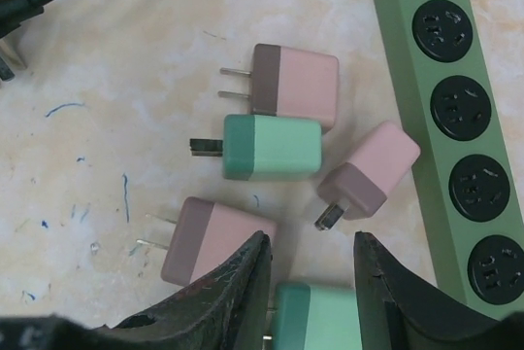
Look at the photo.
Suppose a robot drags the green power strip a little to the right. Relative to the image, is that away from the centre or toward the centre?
away from the centre
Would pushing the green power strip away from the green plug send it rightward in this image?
yes
